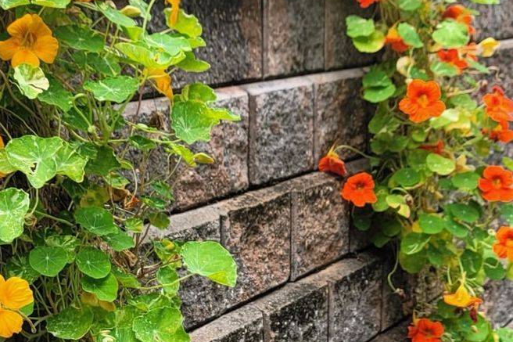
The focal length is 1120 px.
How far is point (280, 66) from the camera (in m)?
1.27
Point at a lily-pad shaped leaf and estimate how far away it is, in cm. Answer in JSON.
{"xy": [163, 333], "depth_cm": 90.0}
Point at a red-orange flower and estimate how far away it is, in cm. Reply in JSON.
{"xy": [422, 100], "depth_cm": 126.7}
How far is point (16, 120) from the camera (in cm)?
92.9
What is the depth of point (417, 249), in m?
1.36
